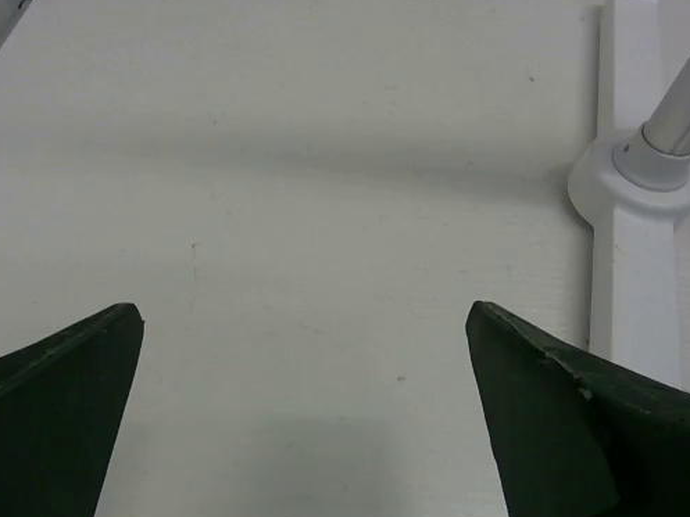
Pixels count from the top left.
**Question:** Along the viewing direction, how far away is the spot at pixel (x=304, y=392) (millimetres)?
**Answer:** 229

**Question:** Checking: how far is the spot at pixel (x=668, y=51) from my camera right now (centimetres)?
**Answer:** 36.4

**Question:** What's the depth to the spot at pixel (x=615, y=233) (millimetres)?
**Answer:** 250

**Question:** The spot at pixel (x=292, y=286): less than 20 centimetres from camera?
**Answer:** nope

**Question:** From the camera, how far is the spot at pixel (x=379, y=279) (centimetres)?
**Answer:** 26.2

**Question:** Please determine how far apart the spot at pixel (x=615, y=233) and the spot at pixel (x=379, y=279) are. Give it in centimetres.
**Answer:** 10.9

